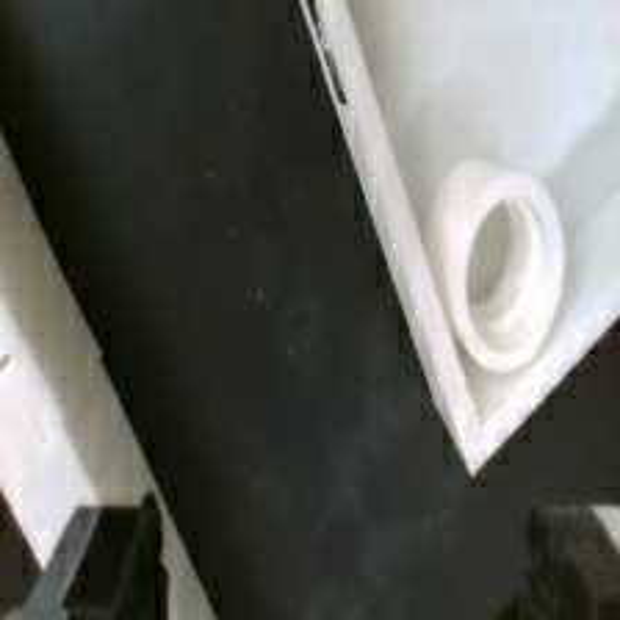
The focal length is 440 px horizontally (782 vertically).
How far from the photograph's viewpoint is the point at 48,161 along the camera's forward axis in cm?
13.3

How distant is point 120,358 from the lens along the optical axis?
144 mm

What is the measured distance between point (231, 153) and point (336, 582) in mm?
96

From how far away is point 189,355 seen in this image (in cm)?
14.6

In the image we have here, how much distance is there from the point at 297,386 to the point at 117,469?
0.192ft

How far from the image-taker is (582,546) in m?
0.073

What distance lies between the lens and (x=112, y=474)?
0.438 ft

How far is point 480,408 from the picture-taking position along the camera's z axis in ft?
0.424

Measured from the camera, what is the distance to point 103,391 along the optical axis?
0.140 m

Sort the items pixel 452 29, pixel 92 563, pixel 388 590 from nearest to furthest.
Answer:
pixel 92 563
pixel 452 29
pixel 388 590

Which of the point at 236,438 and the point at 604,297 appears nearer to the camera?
the point at 604,297

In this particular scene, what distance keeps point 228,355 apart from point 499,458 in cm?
10.2

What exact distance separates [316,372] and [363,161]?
4.8cm

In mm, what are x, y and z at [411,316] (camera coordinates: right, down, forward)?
(30, 2, 136)

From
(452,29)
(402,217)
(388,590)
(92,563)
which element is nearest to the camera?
(92,563)

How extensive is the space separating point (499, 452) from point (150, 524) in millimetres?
129

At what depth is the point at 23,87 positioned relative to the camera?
0.130 meters

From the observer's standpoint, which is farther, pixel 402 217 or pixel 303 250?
pixel 303 250

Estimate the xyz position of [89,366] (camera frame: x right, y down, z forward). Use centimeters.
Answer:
(-7.0, 1.1, 13.7)

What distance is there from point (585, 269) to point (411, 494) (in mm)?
71

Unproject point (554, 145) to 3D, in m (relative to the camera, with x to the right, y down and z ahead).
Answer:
(0.079, -0.030, 0.144)

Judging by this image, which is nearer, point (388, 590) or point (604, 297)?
point (604, 297)

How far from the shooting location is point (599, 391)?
0.163 m
